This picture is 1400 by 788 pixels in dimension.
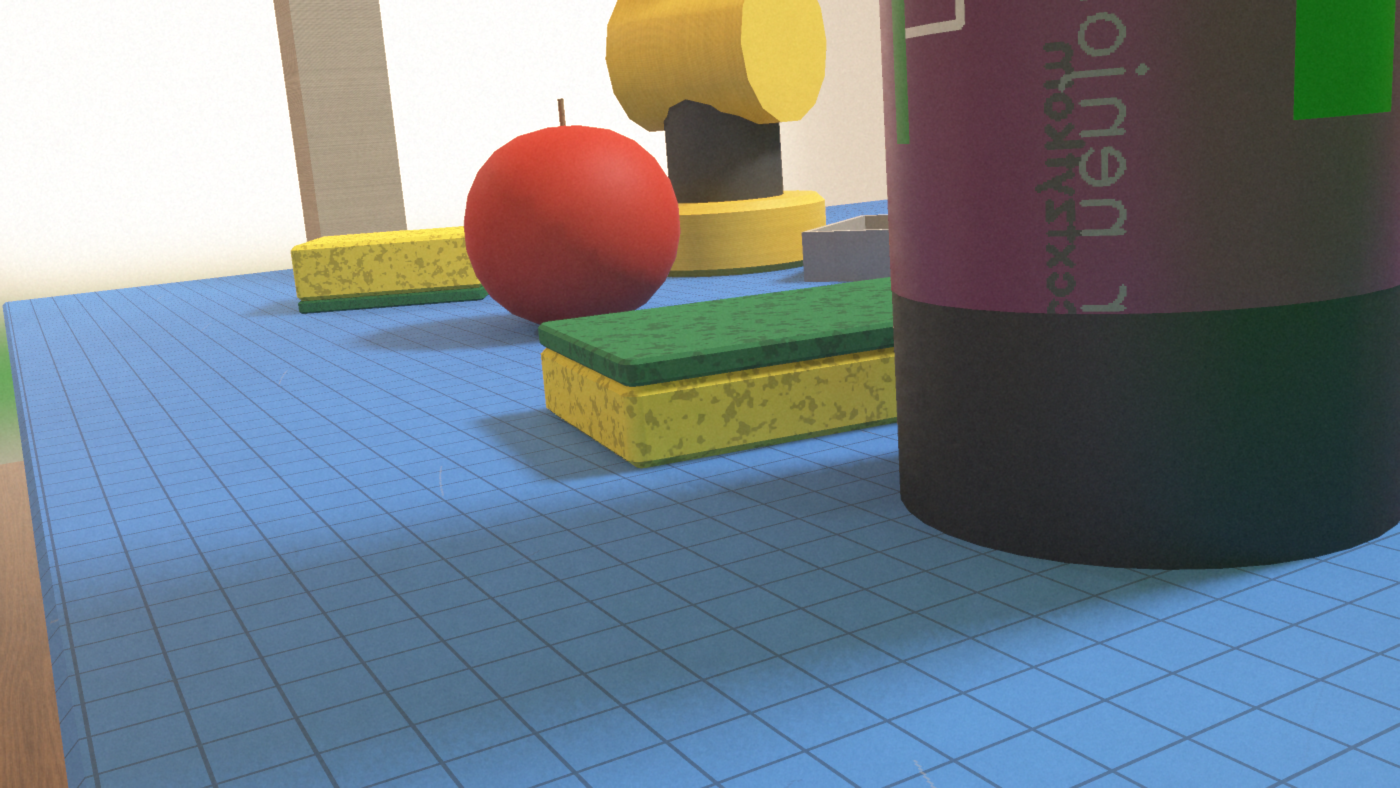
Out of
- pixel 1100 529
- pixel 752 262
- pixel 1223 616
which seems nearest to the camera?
pixel 1223 616

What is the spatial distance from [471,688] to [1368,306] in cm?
14.3

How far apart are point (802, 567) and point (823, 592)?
0.01 m

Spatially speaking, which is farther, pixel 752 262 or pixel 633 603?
pixel 752 262

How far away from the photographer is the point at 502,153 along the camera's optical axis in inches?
17.82

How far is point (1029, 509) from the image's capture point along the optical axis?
0.650ft

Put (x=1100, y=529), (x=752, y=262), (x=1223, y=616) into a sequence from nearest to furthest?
(x=1223, y=616), (x=1100, y=529), (x=752, y=262)

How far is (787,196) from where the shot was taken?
24.41 inches

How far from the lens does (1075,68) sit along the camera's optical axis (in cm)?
17.9

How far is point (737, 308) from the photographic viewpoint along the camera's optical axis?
326mm

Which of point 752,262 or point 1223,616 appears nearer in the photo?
point 1223,616

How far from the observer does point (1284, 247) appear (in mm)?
179

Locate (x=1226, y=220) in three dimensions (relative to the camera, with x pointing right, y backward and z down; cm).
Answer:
(7.6, -17.8, -2.5)

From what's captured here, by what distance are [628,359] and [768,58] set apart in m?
0.37

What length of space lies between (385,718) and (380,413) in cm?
19.7

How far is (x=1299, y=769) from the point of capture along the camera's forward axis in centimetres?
13.2

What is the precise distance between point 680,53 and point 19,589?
118.19 inches

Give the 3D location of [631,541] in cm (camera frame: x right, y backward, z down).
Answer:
(-1.2, -22.2, 2.7)

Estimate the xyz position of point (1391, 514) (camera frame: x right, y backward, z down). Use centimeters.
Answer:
(11.2, -20.0, 1.9)

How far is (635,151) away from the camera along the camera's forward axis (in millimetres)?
456

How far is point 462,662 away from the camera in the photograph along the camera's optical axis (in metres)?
0.18

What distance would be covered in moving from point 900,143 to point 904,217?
0.041ft
